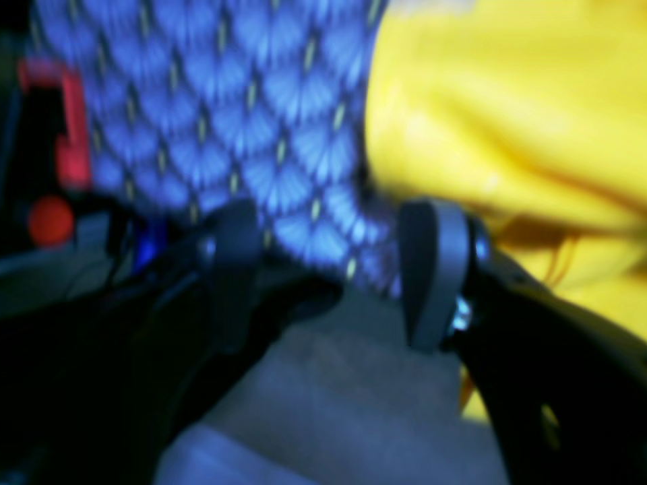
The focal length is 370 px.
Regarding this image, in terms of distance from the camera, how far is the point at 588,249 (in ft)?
0.348

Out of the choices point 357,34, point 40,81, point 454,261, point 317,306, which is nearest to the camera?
point 454,261

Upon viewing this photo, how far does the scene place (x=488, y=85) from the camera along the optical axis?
0.355 ft

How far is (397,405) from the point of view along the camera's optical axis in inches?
39.60

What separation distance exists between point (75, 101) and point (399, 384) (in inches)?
39.02

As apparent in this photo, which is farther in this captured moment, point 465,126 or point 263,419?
point 263,419

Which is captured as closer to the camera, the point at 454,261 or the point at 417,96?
the point at 454,261

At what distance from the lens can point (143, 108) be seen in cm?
17.0

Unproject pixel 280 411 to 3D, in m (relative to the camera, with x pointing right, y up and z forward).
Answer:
(-0.135, -0.529, 1.140)

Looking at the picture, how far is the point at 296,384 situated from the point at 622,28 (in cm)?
112.2

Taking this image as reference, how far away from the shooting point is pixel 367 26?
131 mm

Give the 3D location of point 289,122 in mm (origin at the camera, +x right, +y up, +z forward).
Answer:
(-14, 48, 149)

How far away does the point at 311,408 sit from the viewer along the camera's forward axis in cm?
109.9

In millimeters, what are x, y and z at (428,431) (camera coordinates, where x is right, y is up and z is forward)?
(289, -520, 991)

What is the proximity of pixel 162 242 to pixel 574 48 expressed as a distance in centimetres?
25.3

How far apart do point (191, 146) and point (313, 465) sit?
1.232 m

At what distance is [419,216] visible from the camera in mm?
94

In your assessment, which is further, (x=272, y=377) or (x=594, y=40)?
(x=272, y=377)

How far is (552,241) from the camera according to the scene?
113mm

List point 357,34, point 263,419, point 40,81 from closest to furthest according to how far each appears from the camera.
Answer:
1. point 357,34
2. point 40,81
3. point 263,419

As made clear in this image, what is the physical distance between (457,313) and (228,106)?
126 mm

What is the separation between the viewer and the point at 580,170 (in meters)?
0.098

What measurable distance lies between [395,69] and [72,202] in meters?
0.166
